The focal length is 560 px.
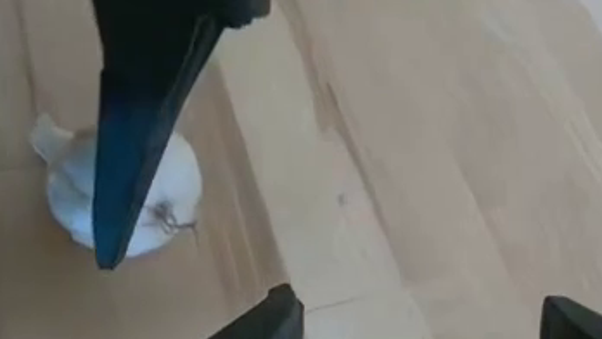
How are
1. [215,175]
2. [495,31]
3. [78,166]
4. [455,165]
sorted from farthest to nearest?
[495,31] → [455,165] → [215,175] → [78,166]

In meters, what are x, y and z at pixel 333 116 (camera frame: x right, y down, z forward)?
(0.015, -0.023, 0.255)

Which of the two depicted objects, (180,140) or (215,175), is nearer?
(180,140)

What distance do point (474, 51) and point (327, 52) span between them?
0.08 m

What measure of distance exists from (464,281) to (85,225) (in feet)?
0.47

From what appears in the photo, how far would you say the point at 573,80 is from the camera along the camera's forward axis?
0.30 metres

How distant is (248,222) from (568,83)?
19.9cm

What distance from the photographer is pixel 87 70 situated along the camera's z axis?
242 millimetres

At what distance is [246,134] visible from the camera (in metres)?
0.24

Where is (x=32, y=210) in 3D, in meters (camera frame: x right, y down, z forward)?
(-0.093, 0.015, 0.209)

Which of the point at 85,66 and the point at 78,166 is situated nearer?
the point at 78,166

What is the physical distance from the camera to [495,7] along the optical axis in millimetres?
318

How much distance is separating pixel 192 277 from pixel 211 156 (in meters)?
0.05

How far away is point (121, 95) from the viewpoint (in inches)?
5.13

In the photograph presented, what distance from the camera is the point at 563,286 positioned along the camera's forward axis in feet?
0.77

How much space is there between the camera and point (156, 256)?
208 mm

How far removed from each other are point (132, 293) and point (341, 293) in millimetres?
75

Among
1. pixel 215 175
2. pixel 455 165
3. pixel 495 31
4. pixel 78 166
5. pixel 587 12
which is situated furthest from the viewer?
pixel 587 12

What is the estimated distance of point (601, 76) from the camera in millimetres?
309

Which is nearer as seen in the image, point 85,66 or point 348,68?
point 85,66

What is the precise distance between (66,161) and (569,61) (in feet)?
0.87

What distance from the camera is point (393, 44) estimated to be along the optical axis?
286 millimetres

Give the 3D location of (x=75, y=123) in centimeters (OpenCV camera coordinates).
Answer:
(-8.5, -1.7, 22.9)
